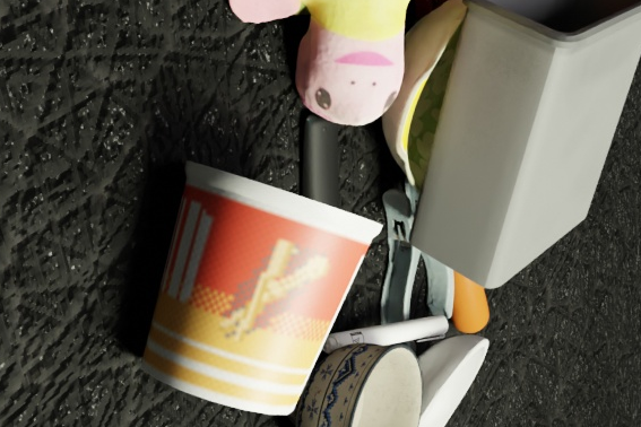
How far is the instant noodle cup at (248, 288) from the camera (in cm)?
62.6
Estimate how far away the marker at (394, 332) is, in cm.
84.9
